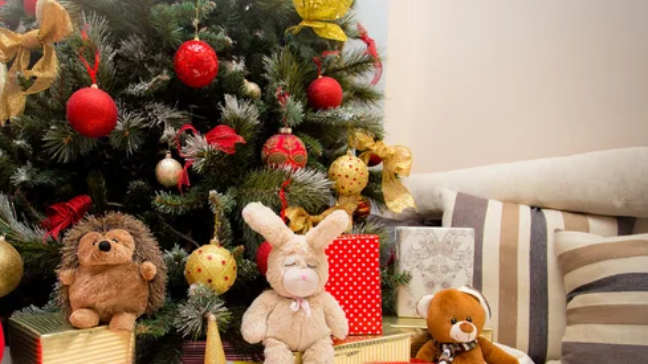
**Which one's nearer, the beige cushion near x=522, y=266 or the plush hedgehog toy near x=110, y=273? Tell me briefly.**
It's the plush hedgehog toy.

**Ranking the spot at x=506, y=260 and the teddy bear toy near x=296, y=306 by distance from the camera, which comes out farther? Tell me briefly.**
The spot at x=506, y=260.

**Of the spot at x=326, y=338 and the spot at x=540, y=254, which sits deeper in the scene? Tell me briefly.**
The spot at x=540, y=254, it's more distant.

